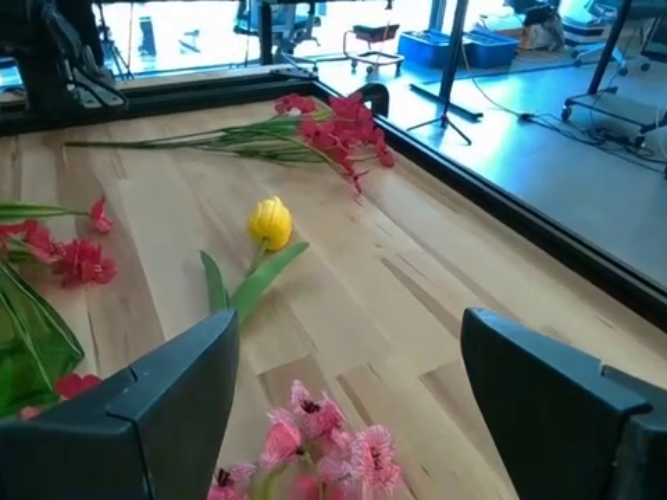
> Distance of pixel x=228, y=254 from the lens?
37.6 centimetres.
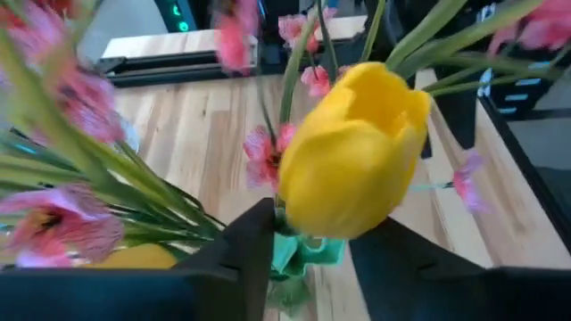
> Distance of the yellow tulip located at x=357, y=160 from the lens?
6.7 centimetres.
